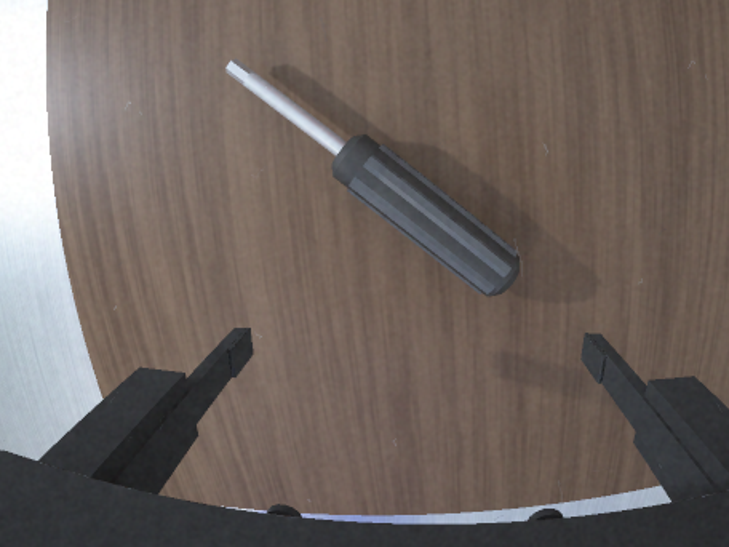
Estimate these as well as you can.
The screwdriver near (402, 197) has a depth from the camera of 15.8cm.
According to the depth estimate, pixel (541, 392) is 19.3cm from the camera.
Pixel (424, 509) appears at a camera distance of 21.9cm.
